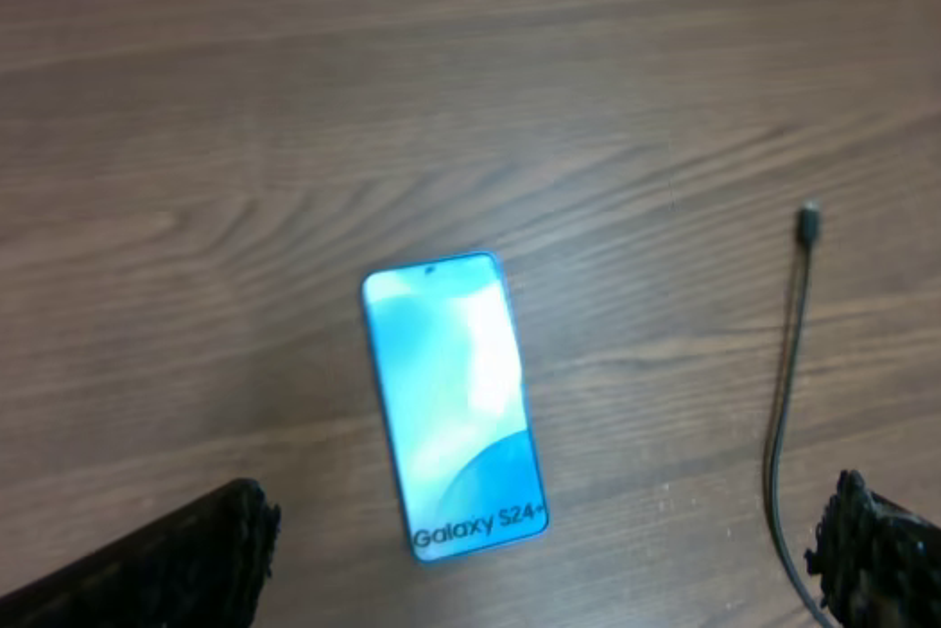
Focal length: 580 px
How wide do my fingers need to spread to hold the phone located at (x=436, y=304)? roughly 73 mm
